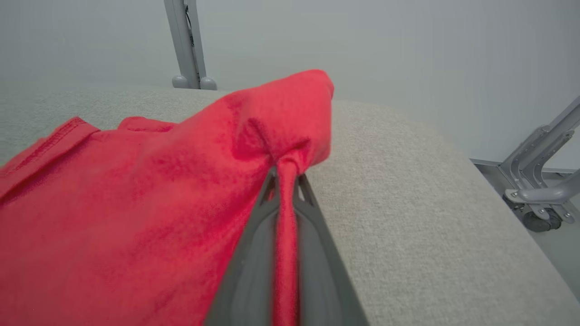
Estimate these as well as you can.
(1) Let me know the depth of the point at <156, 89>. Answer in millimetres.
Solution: 289 mm
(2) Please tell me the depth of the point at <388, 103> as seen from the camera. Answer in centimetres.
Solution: 60.0 cm
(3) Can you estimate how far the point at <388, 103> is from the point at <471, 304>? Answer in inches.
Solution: 21.7 in
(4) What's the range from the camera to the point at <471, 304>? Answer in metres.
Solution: 0.134 m
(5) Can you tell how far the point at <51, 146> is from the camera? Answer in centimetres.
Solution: 16.2 cm
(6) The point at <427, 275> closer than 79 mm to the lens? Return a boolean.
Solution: False
